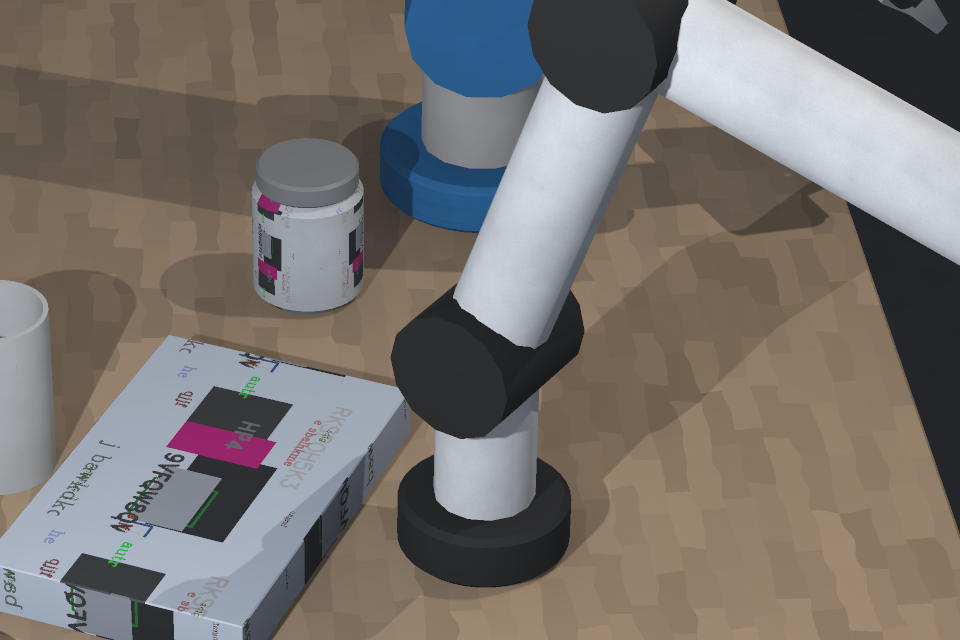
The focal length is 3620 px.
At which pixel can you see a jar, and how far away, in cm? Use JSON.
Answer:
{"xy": [307, 226], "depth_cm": 225.2}

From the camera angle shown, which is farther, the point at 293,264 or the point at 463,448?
the point at 293,264

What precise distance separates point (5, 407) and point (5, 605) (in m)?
0.128

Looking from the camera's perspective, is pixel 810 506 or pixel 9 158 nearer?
pixel 810 506

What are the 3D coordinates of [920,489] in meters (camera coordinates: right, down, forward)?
(0.262, 0.101, 2.148)

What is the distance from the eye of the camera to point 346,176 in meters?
2.254

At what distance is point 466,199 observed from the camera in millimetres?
2363

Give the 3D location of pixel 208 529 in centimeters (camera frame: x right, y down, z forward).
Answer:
(-15.4, 11.8, 204.5)

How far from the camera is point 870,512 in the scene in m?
2.128

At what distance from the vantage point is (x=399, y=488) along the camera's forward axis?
2.084m

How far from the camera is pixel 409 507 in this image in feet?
6.771

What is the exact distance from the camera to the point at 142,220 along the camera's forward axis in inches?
93.94

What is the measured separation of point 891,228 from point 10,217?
6.314ft

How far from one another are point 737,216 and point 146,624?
592 millimetres

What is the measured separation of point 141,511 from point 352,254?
29.1 centimetres

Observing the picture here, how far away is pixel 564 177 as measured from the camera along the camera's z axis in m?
1.899

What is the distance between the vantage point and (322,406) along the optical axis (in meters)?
2.150

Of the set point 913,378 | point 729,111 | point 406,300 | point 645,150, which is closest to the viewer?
point 729,111
